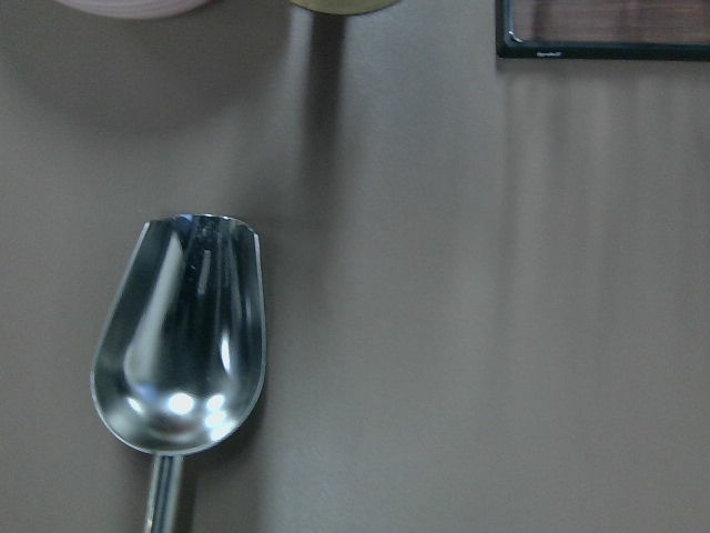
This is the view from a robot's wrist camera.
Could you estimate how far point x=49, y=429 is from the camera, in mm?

Its depth is about 326 mm.

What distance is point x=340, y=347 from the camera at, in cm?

Approximately 33.8 cm.

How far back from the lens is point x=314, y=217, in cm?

I'd estimate 34.3 cm.

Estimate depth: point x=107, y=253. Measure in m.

Estimated at 0.335 m.

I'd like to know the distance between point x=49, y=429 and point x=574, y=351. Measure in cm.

It comes to 34.6 cm.

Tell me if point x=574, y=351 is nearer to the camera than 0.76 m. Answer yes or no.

Yes

